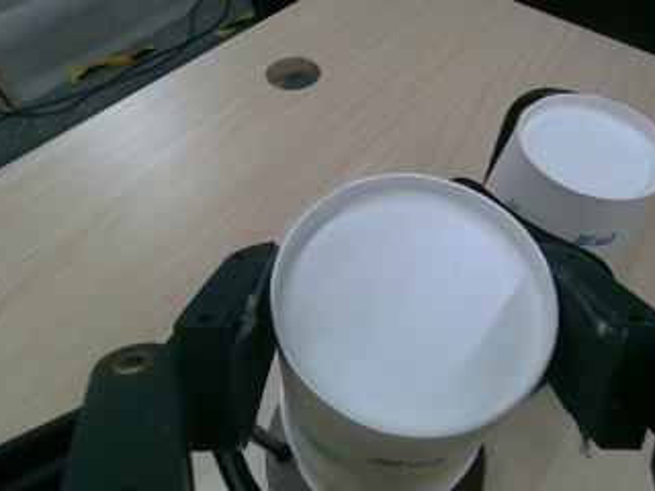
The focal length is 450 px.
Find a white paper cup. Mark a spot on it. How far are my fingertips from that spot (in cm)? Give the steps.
Where the fingertips would meet: pixel (396, 275), depth ≈ 11.4 cm
White paper cup: pixel (414, 297), depth ≈ 8.3 cm
Ahead = object depth - fingertip depth = 8.3 - 11.4 = -3.1 cm
Right of the fingertips ≈ 0.1 cm
Down from the fingertips ≈ 0.2 cm
Straight-line distance = √(ahead² + right² + down²) = √((-3.1)² + 0.1² + 0.2²) = 3.1 cm
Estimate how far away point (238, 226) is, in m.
0.304
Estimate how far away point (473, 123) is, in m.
0.368
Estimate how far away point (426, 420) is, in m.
0.071
